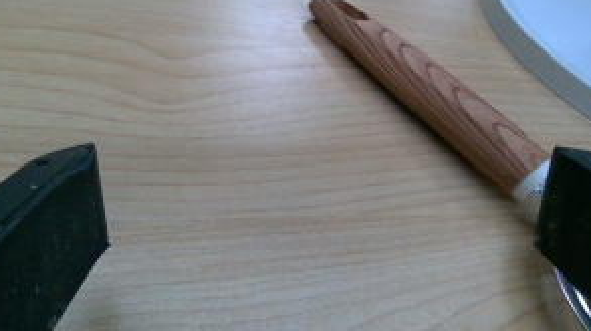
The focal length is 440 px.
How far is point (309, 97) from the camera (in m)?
0.171
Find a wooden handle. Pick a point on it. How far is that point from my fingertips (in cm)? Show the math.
Where the fingertips would meet: at (313, 161), depth ≈ 11.2 cm
Wooden handle: at (495, 146), depth ≈ 14.9 cm
Ahead = object depth - fingertip depth = 14.9 - 11.2 = 3.7 cm
Right of the fingertips ≈ 6.6 cm
Down from the fingertips ≈ -0.4 cm
Total distance = √(ahead² + right² + down²) = √(3.7² + 6.6² + (-0.4)²) = 7.6 cm
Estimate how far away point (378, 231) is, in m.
0.137
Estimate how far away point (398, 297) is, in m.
0.124
